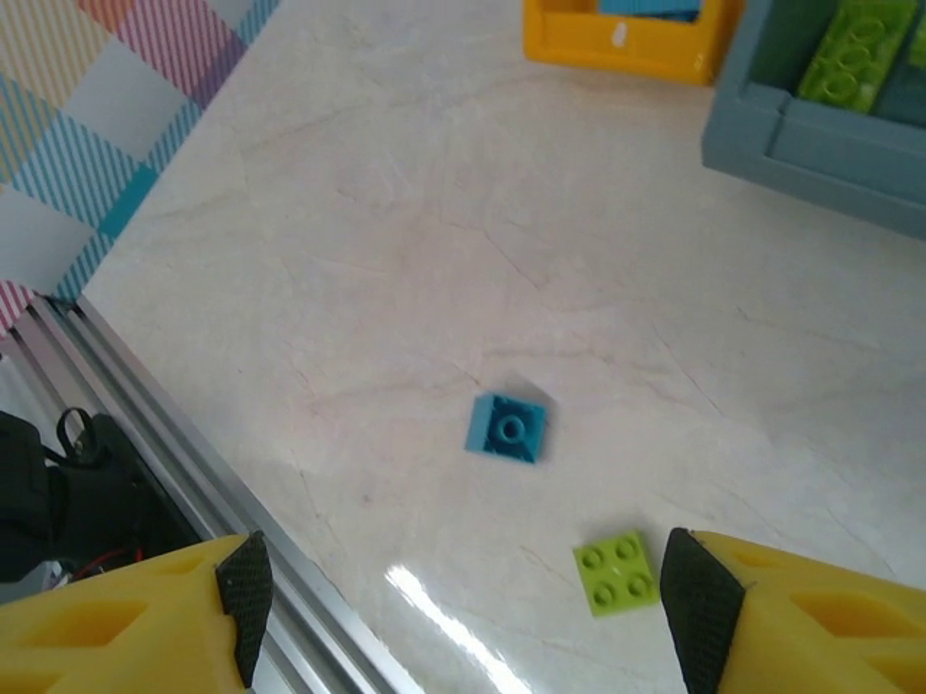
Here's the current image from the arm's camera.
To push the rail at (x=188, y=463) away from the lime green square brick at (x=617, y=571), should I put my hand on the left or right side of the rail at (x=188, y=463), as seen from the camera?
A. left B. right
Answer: B
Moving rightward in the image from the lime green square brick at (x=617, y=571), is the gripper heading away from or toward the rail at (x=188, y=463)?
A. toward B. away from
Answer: B
